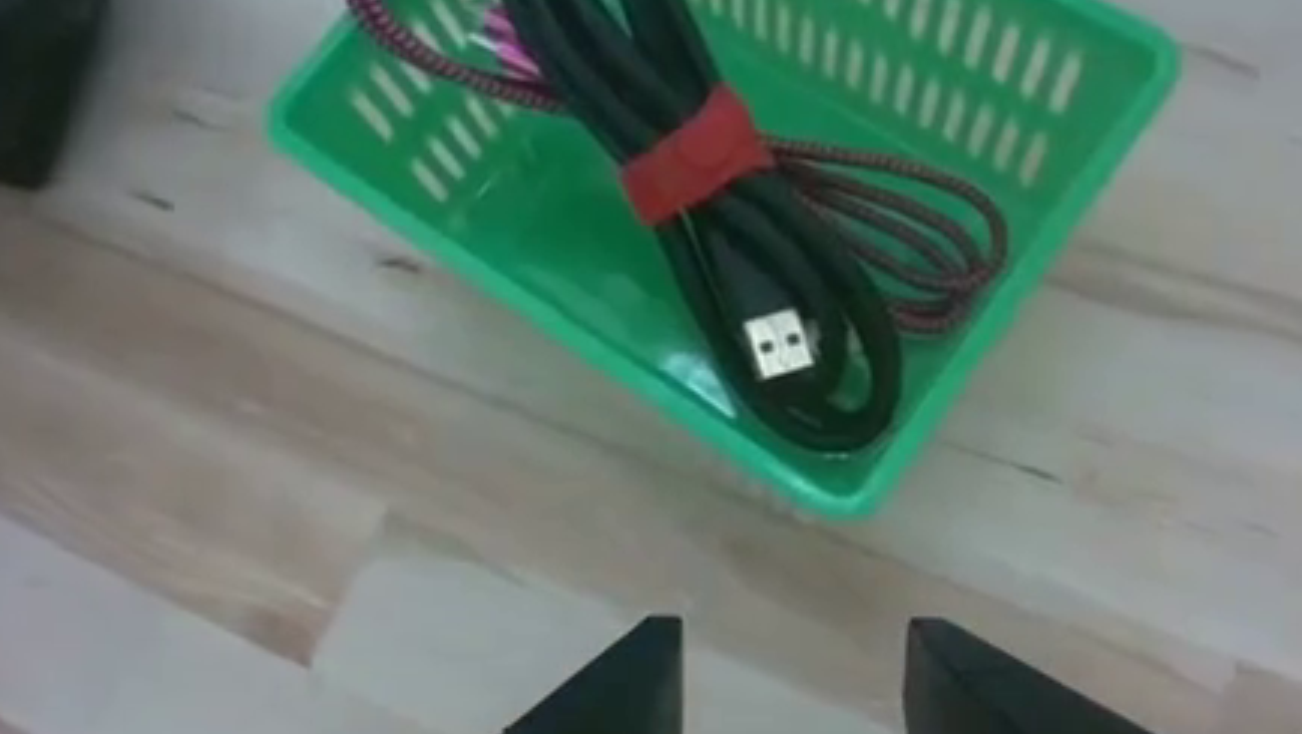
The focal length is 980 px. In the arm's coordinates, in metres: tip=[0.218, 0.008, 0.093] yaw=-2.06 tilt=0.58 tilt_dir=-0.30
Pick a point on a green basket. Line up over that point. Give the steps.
Green basket: pixel (903, 46)
Spot straight below the gripper: (812, 668)
Error right in the picture ~ 0.023 m
Error up in the picture ~ 0.138 m
Picture right, in the arm's axes = (cos(yaw), sin(yaw)) = (cos(-2.06), sin(-2.06)) = (-0.470, -0.883)
Picture up, in the arm's axes = (-sin(yaw), cos(yaw)) = (0.883, -0.470)
Move = error right * picture right + error up * picture up = 0.023 * (-0.470, -0.883) + 0.138 * (0.883, -0.470) = (0.111, -0.085) m
Goal = tip + move = (0.218, 0.008) + (0.111, -0.085) = (0.329, -0.077) m
Distance to move = sqrt(0.111**2 + (-0.085)**2) = 0.140 m
Lined up before the move (within 0.02 m)? 0.140 >= 0.02, so no
